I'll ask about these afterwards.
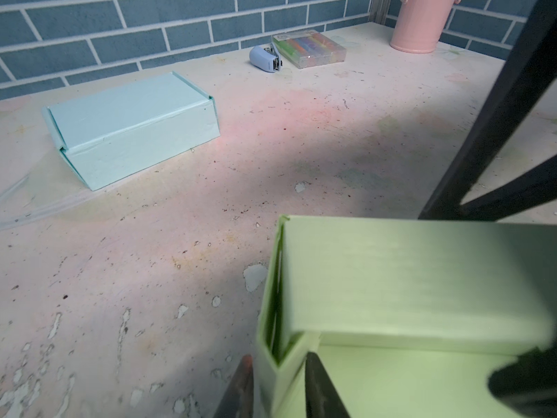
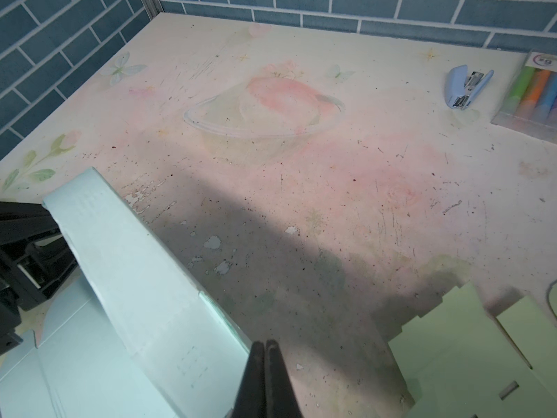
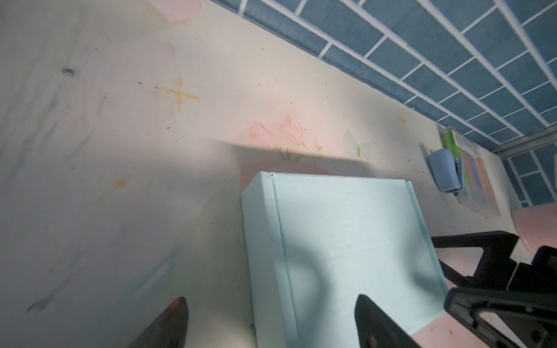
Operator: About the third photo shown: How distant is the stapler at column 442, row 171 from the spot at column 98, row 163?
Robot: Close to 0.402 metres.
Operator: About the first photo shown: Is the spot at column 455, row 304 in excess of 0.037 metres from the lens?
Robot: yes
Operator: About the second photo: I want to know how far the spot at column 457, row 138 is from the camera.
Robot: 0.340 metres or so.
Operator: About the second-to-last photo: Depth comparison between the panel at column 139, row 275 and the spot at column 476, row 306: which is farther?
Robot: That would be the spot at column 476, row 306.
